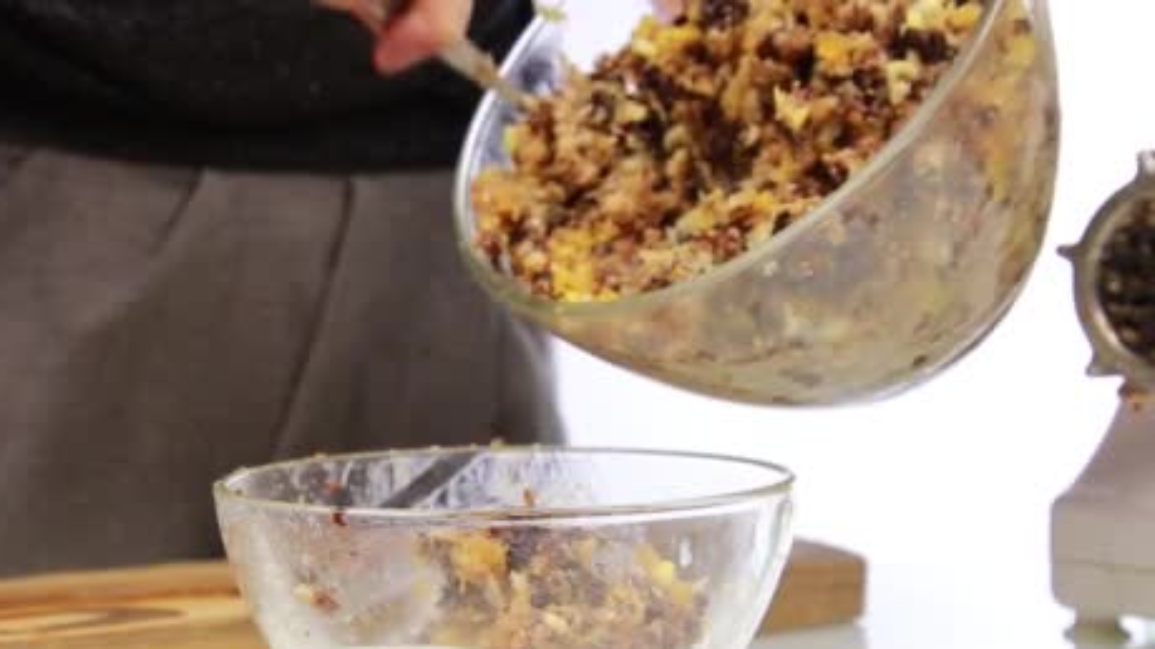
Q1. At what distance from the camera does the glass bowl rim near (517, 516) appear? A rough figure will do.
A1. Looks like 93 cm.

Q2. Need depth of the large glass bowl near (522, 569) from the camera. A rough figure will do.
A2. Roughly 94 cm from the viewpoint.

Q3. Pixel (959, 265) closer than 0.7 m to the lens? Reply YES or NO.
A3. NO.

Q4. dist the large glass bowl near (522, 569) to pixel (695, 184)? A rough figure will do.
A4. About 22 cm, straight-line.

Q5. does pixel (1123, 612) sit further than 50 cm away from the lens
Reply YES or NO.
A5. YES.

